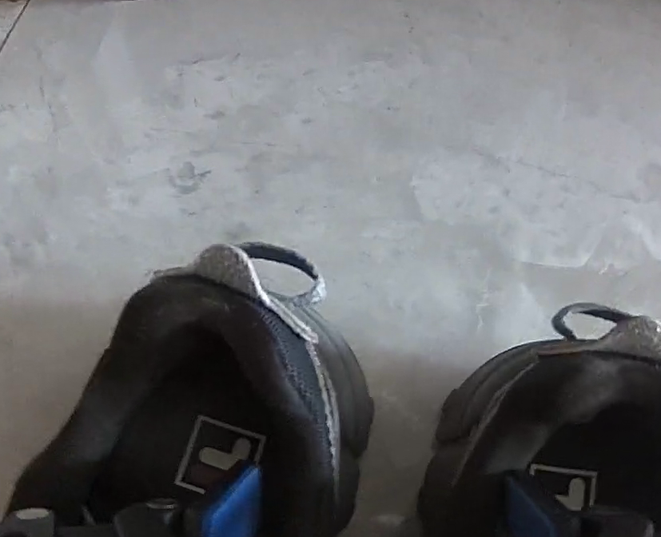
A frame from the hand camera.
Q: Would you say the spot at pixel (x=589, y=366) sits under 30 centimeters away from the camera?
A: Yes
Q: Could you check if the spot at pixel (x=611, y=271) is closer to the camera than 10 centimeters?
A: No
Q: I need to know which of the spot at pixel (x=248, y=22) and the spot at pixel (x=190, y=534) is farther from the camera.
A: The spot at pixel (x=248, y=22) is the more distant one.
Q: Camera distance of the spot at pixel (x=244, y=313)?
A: The spot at pixel (x=244, y=313) sits about 13.5 centimeters away.
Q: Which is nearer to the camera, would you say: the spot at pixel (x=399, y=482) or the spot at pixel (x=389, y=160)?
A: The spot at pixel (x=399, y=482) is nearer the lens.
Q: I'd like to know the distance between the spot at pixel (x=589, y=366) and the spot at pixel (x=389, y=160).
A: 18.3 centimeters or so.
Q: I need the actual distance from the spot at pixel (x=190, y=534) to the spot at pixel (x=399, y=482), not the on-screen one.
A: It comes to 14.4 centimeters.
